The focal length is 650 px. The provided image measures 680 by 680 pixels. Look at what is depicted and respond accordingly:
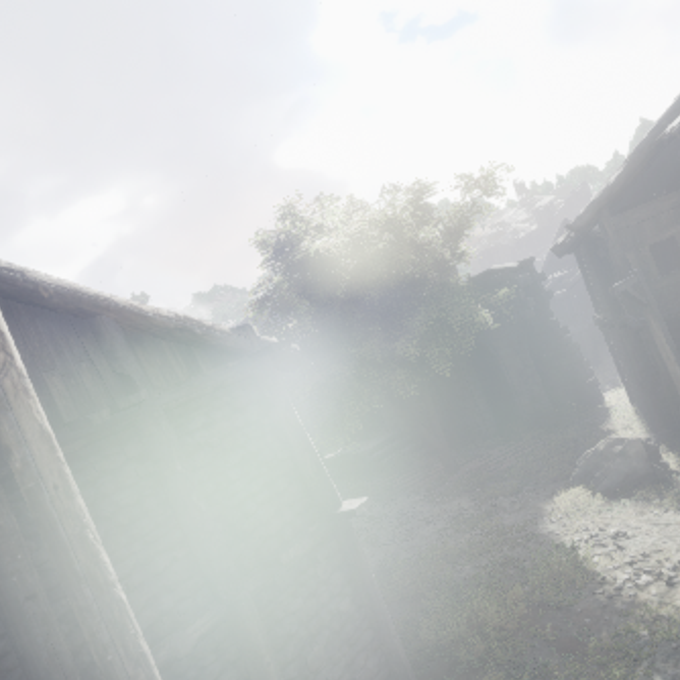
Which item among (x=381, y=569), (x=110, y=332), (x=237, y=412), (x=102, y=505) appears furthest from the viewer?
(x=381, y=569)

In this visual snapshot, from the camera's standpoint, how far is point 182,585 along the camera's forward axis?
8653mm

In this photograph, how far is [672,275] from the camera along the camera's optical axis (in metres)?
18.1

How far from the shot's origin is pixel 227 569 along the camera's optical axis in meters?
9.03

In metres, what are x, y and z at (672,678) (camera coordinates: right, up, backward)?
(4.82, -4.90, -9.94)

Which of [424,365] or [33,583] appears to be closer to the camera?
[33,583]

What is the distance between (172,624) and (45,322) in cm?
419

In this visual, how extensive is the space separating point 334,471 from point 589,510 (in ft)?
53.9

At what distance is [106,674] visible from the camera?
18.4 feet

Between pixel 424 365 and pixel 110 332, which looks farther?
pixel 424 365

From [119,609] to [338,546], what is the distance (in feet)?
17.9

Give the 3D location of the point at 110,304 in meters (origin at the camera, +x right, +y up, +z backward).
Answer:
(-3.25, 0.52, -9.08)

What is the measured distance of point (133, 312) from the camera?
30.6 ft

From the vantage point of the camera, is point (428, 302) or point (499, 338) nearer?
point (428, 302)

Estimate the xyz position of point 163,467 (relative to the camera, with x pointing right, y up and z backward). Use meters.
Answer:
(-2.41, -1.71, -8.92)

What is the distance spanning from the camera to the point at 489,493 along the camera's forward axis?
63.8ft

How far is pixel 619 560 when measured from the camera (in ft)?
42.8

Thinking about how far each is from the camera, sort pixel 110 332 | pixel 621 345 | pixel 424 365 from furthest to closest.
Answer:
pixel 424 365, pixel 621 345, pixel 110 332

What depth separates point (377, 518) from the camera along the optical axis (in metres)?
21.2

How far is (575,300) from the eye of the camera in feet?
124

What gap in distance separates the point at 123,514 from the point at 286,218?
15818mm

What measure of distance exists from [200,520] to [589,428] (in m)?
18.9

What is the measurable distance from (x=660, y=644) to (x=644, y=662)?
48cm
